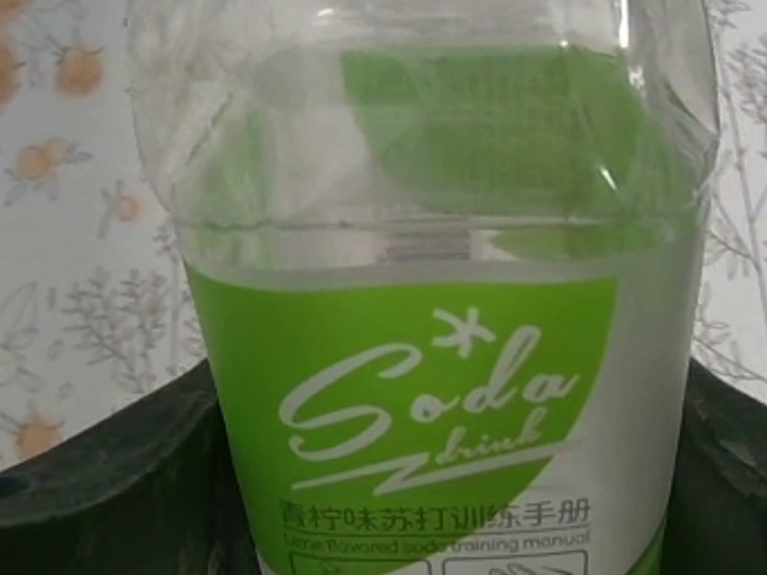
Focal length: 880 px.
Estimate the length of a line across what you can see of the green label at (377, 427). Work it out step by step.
Physical span ~ 3.6 cm
Edge pixels: (225, 424), (567, 432)
Span in pixels = sqrt((567 - 225)**2 + (432 - 424)**2) = 342 px
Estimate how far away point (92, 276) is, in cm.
32.3
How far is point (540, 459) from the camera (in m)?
0.09
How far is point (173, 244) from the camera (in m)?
0.32
